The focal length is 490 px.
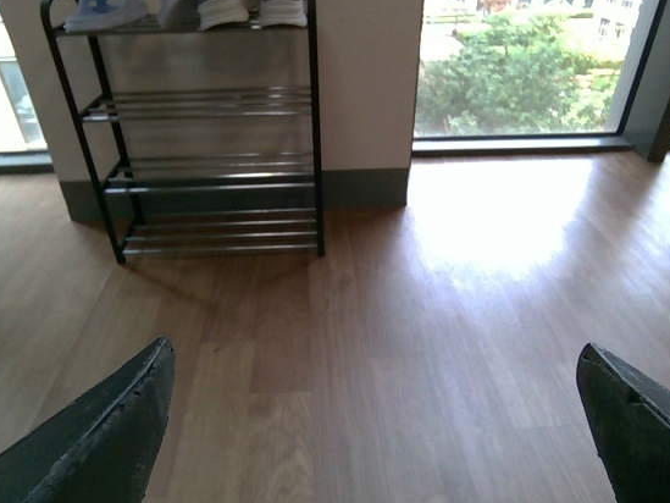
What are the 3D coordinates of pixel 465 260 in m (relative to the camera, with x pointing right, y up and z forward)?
(0.291, -0.020, 1.085)

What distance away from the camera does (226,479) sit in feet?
2.168

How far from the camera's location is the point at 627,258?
109.3 centimetres

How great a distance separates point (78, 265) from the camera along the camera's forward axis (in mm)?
1061

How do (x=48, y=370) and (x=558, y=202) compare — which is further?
(x=558, y=202)

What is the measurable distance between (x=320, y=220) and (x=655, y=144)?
3.597 feet

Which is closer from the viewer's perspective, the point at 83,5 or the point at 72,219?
the point at 83,5

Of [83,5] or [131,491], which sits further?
[83,5]

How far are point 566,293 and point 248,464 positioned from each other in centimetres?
70.3

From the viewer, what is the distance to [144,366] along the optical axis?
87 mm

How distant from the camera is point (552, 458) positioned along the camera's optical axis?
0.686 metres

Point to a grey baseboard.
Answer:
[367,186]

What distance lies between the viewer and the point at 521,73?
1.476 metres

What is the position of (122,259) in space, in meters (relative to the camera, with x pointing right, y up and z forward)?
(-0.469, -0.017, 1.071)

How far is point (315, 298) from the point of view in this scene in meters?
0.978

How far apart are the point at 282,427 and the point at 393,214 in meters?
0.686

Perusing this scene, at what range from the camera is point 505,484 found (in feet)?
2.140

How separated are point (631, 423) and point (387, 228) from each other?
112.7cm
